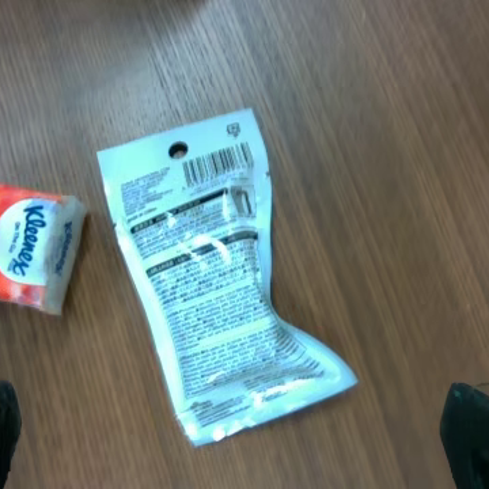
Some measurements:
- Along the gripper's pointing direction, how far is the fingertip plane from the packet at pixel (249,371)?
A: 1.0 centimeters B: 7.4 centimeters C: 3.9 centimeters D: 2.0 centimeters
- B
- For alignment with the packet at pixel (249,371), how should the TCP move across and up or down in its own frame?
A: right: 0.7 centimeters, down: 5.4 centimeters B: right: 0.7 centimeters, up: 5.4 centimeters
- A
